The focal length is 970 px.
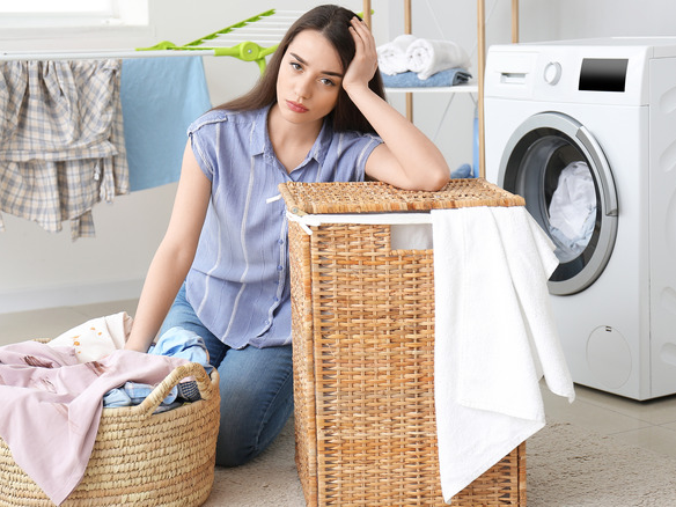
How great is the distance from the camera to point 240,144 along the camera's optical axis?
6.19ft

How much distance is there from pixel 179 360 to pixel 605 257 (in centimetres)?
106

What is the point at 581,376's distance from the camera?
2359 millimetres

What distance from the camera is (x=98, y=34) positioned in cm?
326

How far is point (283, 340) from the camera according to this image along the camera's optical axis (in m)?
1.94

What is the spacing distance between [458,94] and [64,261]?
1.53 metres

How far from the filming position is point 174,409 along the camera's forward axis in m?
1.57

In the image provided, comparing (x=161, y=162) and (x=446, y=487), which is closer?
(x=446, y=487)

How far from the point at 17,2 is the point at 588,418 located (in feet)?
7.67

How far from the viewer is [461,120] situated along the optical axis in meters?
3.59

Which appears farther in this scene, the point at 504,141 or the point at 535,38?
the point at 535,38

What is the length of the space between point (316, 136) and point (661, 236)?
837mm

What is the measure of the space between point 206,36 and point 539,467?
202cm

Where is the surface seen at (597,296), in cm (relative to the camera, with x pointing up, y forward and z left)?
(-10, 228, -61)

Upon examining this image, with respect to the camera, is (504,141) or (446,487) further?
(504,141)

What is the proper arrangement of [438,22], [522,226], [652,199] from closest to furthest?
[522,226]
[652,199]
[438,22]

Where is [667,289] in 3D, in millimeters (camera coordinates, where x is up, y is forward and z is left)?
(-84, 2221, -756)

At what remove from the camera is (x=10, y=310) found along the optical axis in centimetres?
327

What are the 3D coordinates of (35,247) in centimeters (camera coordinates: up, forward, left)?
(2, 328, 102)

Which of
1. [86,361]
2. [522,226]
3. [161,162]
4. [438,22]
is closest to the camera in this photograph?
[522,226]

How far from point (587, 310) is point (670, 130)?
464 millimetres

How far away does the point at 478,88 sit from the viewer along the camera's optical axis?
107 inches

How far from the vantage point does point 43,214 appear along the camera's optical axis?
2820 mm
